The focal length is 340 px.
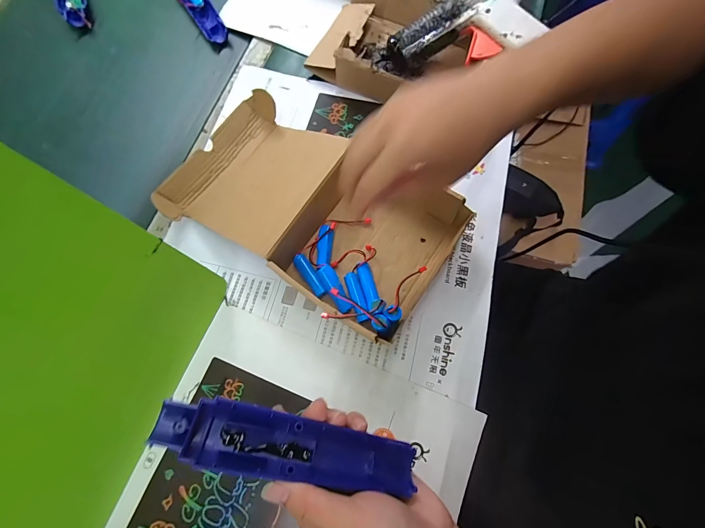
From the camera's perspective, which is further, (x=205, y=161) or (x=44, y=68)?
(x=44, y=68)

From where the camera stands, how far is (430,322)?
353 mm

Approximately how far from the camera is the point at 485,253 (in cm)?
37.4

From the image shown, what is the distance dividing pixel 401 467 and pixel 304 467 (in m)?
0.068

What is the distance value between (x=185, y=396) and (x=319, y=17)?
1.721 ft

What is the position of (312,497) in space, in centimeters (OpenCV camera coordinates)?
(-2.4, 13.9, 20.1)

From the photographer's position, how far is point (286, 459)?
0.728ft

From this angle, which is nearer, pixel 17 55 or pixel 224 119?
pixel 224 119

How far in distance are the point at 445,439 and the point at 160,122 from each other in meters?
0.520

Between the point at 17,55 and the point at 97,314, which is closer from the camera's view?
the point at 17,55

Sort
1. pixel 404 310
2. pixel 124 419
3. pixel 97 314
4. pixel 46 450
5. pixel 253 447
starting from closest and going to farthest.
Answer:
pixel 253 447
pixel 404 310
pixel 46 450
pixel 124 419
pixel 97 314

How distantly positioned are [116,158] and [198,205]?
16.3 centimetres

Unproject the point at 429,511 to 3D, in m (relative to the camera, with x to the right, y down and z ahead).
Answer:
(0.050, 0.162, 0.221)

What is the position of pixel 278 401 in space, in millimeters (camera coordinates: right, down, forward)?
(-73, 135, 332)

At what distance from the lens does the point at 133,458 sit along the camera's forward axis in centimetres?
50.3

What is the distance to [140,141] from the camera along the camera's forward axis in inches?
17.97

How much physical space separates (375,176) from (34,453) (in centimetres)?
58.2

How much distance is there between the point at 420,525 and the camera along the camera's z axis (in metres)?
0.205

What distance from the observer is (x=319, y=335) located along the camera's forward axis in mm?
355

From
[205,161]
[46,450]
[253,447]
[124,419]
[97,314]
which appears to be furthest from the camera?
[97,314]

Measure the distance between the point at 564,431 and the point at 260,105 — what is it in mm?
512

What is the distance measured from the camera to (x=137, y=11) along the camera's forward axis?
505 millimetres

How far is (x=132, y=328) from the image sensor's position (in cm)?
61.6
